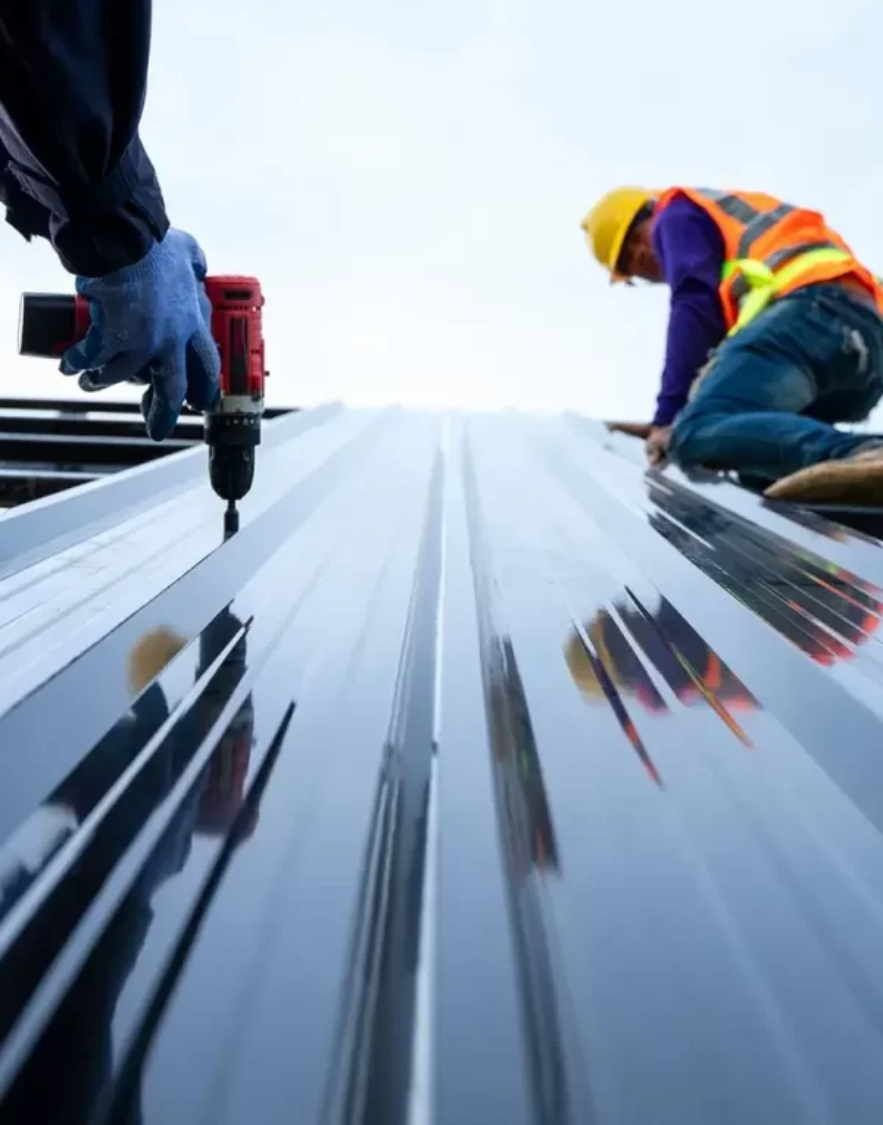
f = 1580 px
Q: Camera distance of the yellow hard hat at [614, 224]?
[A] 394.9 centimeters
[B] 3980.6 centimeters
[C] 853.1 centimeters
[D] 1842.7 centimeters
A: [A]
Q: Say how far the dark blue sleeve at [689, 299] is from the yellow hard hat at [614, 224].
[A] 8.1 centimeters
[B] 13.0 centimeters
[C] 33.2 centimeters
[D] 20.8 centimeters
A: [C]
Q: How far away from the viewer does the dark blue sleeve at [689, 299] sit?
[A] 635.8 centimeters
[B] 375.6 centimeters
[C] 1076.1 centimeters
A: [B]
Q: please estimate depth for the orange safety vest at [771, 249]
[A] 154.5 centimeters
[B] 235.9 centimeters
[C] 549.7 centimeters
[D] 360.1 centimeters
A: [D]
